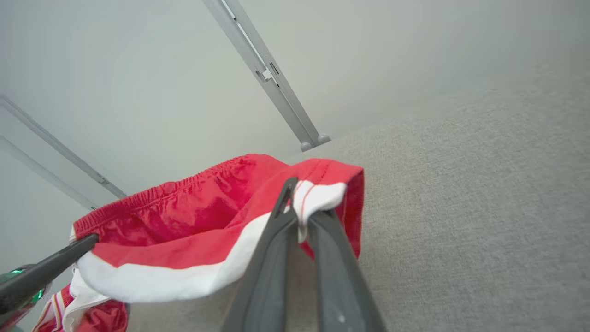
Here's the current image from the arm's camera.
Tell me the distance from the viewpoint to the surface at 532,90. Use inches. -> 9.8 inches.
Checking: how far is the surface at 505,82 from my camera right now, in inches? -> 11.3 inches.
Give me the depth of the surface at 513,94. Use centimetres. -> 26.0 centimetres.
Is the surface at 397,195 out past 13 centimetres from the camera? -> Yes.
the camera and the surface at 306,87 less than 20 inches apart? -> No.
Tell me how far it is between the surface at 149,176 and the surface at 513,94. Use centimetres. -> 121.8 centimetres.
